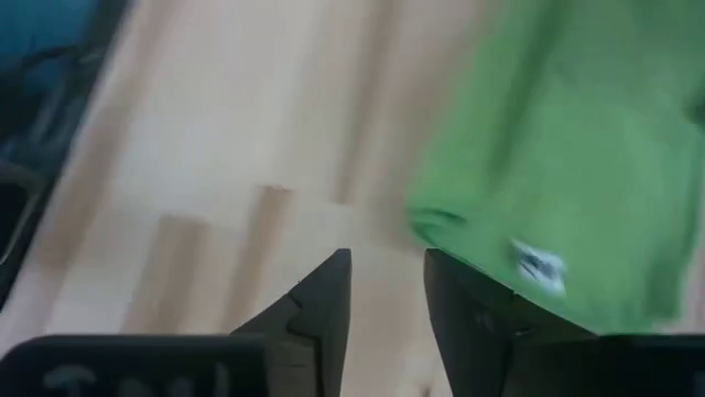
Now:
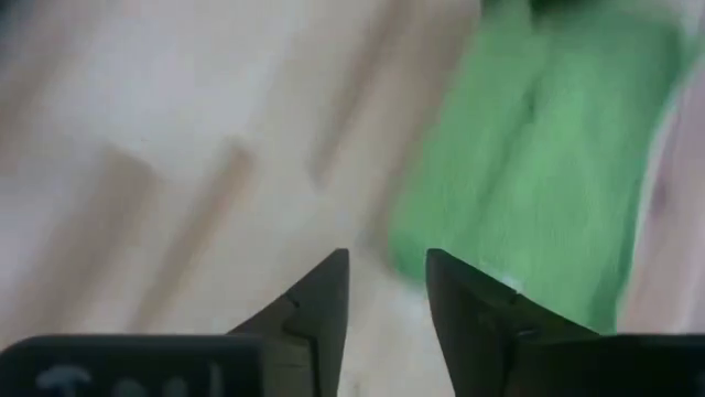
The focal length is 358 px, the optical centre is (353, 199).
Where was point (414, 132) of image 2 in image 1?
[425, 133]
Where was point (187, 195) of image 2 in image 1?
[236, 240]
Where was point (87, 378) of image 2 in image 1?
on the gripper
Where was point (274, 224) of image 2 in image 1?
[314, 248]
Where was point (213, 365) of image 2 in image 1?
on the gripper
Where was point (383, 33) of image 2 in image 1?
[375, 51]
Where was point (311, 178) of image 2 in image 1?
[338, 199]
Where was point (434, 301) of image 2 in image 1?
on the gripper
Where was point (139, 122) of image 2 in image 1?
[185, 188]
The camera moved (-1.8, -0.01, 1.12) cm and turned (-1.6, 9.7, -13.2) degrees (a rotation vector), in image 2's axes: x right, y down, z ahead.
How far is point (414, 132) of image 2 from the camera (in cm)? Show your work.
Same point in image 1: (425, 133)
Lens distortion: small
With the camera's turn undone = (425, 133) rotated by (1.6, -9.7, 13.2) degrees = (378, 135)
Shift in x = 378 - 414 = -36 px
Pixels from centre = 378 - 353 = 25 px
Depth = (focal length * move right - pixels from centre * move ahead) / shift = (358 * (-1.8) - 25 * 1.12) / (-36) = (-644.4 - 28) / (-36) = -672.4 / (-36) = 18.7 cm
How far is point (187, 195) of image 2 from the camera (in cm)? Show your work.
Same point in image 1: (236, 240)
Lens distortion: small
With the camera's turn undone = (236, 240) rotated by (1.6, -9.7, 13.2) degrees = (159, 196)
Shift in x = 159 - 187 = -28 px
Pixels from centre = 159 - 353 = -194 px
Depth = (focal length * move right - pixels from centre * move ahead) / shift = (358 * (-1.8) - (-194) * 1.12) / (-28) = (-644.4 - (-217.28)) / (-28) = -427.12 / (-28) = 15.3 cm
